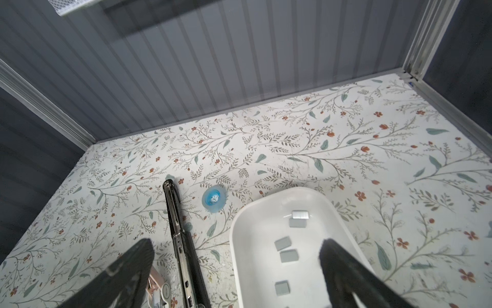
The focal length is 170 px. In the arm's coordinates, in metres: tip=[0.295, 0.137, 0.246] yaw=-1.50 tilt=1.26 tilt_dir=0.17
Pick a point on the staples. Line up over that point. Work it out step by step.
Staples: at (286, 244)
Going straight down, the gripper lands at: (281, 300)
Offset right in the picture ≈ 0.021 m
Offset up in the picture ≈ 0.069 m
Picture right, in the arm's axes = (cos(yaw), sin(yaw)) = (cos(-1.50), sin(-1.50)) = (0.071, -0.997)
Picture up, in the arm's axes = (-sin(yaw), cos(yaw)) = (0.997, 0.071)
Move = offset right × picture right + offset up × picture up = 0.021 × (0.071, -0.997) + 0.069 × (0.997, 0.071) = (0.070, -0.016) m
Goal = tip + move = (0.295, 0.137) + (0.070, -0.016) = (0.365, 0.121) m
Distance to move = √(0.070² + (-0.016)²) = 0.072 m
Lined up before the move (within 0.02 m)? 0.072 ≥ 0.02, so no
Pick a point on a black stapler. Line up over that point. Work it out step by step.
Black stapler: at (181, 245)
Going straight down, the gripper lands at: (281, 300)
Offset right in the picture ≈ -0.170 m
Offset up in the picture ≈ 0.079 m
Picture right, in the arm's axes = (cos(yaw), sin(yaw)) = (cos(-1.50), sin(-1.50)) = (0.071, -0.997)
Picture up, in the arm's axes = (-sin(yaw), cos(yaw)) = (0.997, 0.071)
Move = offset right × picture right + offset up × picture up = -0.170 × (0.071, -0.997) + 0.079 × (0.997, 0.071) = (0.067, 0.175) m
Goal = tip + move = (0.295, 0.137) + (0.067, 0.175) = (0.362, 0.312) m
Distance to move = √(0.067² + 0.175²) = 0.187 m
Lined up before the move (within 0.02 m)? 0.187 ≥ 0.02, so no
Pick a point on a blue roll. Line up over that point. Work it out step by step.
Blue roll: at (214, 198)
Going straight down, the gripper lands at: (281, 300)
Offset right in the picture ≈ -0.118 m
Offset up in the picture ≈ 0.172 m
Picture right, in the arm's axes = (cos(yaw), sin(yaw)) = (cos(-1.50), sin(-1.50)) = (0.071, -0.997)
Picture up, in the arm's axes = (-sin(yaw), cos(yaw)) = (0.997, 0.071)
Move = offset right × picture right + offset up × picture up = -0.118 × (0.071, -0.997) + 0.172 × (0.997, 0.071) = (0.163, 0.130) m
Goal = tip + move = (0.295, 0.137) + (0.163, 0.130) = (0.458, 0.267) m
Distance to move = √(0.163² + 0.130²) = 0.208 m
Lined up before the move (within 0.02 m)? 0.208 ≥ 0.02, so no
